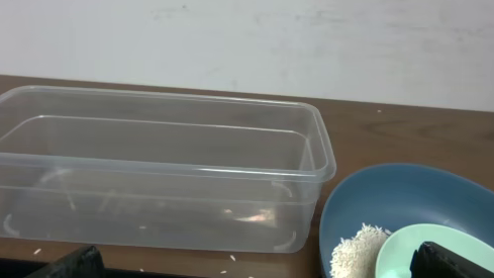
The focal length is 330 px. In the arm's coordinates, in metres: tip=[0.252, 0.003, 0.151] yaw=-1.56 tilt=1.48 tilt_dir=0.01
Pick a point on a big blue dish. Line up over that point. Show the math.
Big blue dish: at (438, 200)
Where the gripper would land: below the image
Offset right in the image ≈ 0.180 m
Offset up in the image ≈ 0.174 m
Image right, in the arm's axes = (cos(yaw), sin(yaw)) = (cos(-1.56), sin(-1.56)) = (0.011, -1.000)
Image up, in the arm's axes = (-sin(yaw), cos(yaw)) = (1.000, 0.011)
Move = offset right × image right + offset up × image up = 0.180 × (0.011, -1.000) + 0.174 × (1.000, 0.011) = (0.176, -0.178) m
New position = tip + move = (0.252, 0.003) + (0.176, -0.178) = (0.428, -0.175) m
Distance to move = √(0.176² + (-0.178)²) = 0.250 m
Lined up already (within 0.02 m)? 0.250 ≥ 0.02, so no
